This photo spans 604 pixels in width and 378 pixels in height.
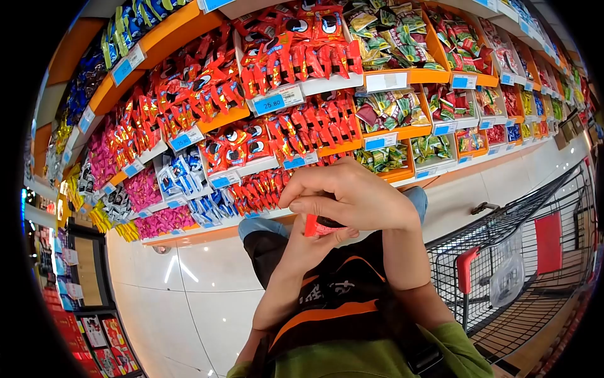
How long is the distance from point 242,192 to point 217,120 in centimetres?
31.8

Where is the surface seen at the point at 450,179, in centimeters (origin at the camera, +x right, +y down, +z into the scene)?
(99.3, -6.8, 119.0)

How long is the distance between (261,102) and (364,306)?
0.378 meters

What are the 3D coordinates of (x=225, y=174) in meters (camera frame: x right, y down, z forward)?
(-0.244, -0.037, 0.477)

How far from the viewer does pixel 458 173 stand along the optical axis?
1183 mm

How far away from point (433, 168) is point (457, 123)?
0.770 ft

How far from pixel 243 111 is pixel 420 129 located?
1.453 ft

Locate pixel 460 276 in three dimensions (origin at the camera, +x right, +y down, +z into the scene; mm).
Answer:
(291, 179, 281)

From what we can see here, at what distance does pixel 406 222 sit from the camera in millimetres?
182

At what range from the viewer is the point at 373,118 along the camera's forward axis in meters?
0.458

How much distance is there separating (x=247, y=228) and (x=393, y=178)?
0.561 m

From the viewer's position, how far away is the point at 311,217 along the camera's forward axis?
219mm

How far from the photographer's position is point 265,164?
482 millimetres

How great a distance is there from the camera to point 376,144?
18.92 inches

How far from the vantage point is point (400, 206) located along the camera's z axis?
0.591 ft

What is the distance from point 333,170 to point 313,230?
0.089 m

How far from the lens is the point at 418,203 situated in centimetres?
57.4

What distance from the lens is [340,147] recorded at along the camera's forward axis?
462 mm
